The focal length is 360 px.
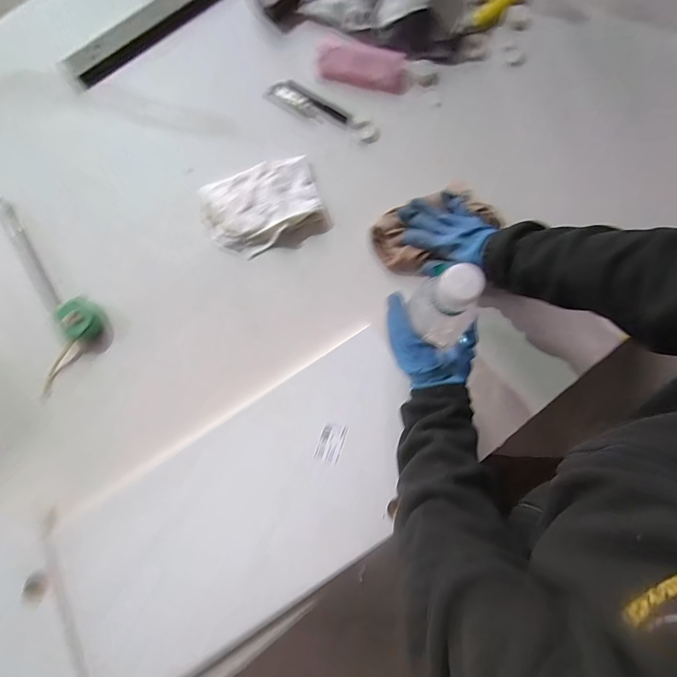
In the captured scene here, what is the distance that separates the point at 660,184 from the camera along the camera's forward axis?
0.984 meters

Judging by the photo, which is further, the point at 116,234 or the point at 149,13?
the point at 149,13

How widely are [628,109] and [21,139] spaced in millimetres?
1247

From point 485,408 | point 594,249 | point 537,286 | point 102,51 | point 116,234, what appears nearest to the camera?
point 594,249

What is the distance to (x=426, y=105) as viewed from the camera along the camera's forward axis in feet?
2.219

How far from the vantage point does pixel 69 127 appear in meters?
0.681

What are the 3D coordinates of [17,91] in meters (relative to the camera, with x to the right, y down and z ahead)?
(-0.633, -0.488, 0.707)

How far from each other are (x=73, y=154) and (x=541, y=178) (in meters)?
1.116

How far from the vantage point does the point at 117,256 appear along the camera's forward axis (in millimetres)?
634

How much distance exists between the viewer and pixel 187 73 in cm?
66.6

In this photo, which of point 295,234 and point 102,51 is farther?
point 102,51

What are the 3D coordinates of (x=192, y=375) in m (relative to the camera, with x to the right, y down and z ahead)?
(-0.271, 0.069, 0.664)

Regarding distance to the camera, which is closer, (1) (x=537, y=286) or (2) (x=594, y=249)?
(2) (x=594, y=249)

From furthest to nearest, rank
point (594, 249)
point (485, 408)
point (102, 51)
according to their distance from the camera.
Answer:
point (102, 51), point (485, 408), point (594, 249)

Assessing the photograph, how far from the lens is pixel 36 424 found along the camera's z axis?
0.590 metres

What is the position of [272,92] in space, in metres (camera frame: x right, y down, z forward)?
(-0.121, -0.451, 0.657)

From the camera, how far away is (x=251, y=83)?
2.179 ft

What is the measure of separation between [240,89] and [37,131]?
39.9 cm

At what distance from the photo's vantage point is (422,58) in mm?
670

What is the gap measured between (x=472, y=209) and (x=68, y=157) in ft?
2.428

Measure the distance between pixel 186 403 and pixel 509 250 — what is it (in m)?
0.593

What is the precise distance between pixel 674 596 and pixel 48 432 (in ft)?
2.494

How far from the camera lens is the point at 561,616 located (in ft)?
0.672
